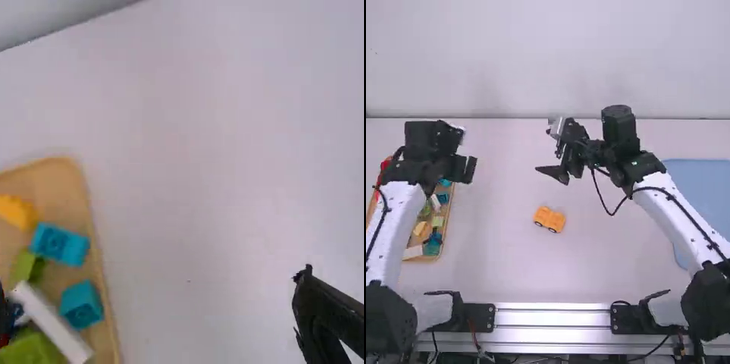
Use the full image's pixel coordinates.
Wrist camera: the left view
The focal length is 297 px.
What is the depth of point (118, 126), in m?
0.35
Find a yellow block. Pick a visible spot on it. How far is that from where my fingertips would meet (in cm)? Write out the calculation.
Where the fingertips would meet: pixel (150, 292), depth ≈ 9.5 cm
Yellow block: pixel (12, 210), depth ≈ 31.3 cm
Forward = object depth - fingertip depth = 31.3 - 9.5 = 21.8 cm
Right of the fingertips ≈ -14.6 cm
Down from the fingertips ≈ -0.6 cm
Total distance = √(forward² + right² + down²) = √(21.8² + (-14.6)² + (-0.6)²) = 26.2 cm
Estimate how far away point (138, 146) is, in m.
0.34
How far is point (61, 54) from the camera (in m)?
0.39
